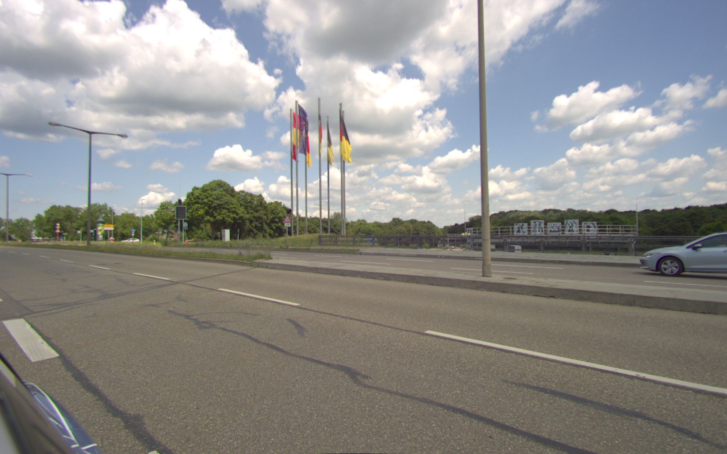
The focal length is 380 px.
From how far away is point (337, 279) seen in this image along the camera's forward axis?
10257mm

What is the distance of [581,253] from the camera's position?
21.7 m

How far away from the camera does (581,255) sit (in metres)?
20.2

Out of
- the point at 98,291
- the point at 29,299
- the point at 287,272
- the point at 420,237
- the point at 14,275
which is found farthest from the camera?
the point at 420,237

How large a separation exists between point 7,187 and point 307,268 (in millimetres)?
64732

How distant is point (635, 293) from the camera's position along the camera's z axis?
256 inches

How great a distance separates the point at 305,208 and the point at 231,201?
22070mm

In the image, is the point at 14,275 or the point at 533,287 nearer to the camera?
the point at 533,287

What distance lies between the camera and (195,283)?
393 inches

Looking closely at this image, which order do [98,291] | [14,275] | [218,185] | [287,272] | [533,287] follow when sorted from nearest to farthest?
[533,287] < [98,291] < [287,272] < [14,275] < [218,185]

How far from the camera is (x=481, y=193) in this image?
911cm

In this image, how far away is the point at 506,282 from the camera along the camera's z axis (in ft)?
26.2

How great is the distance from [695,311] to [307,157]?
5625cm

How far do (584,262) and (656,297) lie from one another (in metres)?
12.5

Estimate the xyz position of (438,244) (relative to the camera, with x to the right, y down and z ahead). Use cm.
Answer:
(596, 131, 2783)

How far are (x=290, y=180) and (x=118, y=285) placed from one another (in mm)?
46948

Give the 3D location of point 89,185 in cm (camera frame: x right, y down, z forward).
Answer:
(-2306, -332, 3252)

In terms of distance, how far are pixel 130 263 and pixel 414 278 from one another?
1510 centimetres

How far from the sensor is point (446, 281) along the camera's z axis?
897cm

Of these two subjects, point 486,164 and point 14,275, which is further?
point 14,275

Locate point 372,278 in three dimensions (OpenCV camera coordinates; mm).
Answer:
(392, 1397, 10233)

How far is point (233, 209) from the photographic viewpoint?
237ft

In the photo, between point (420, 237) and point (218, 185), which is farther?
point (218, 185)
